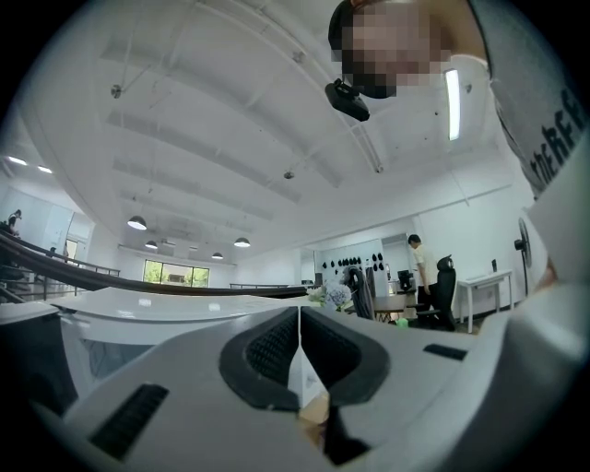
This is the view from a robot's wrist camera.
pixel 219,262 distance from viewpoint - 19.0ft
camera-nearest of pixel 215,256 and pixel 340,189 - Pixel 340,189
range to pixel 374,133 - 6.5ft
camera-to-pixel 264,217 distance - 16.9ft
